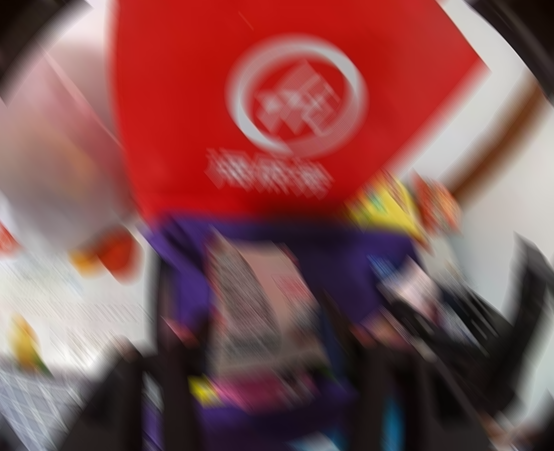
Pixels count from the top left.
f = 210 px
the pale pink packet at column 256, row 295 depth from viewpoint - 106mm
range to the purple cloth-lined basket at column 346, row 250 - 254mm
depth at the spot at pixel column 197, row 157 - 135mm
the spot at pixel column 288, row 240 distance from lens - 225mm
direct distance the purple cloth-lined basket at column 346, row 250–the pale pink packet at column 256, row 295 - 179mm
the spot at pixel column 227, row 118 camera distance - 112mm
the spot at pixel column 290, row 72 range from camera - 89mm
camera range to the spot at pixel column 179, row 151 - 126mm
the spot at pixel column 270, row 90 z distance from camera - 100mm
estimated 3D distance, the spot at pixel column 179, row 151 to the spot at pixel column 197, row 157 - 14mm
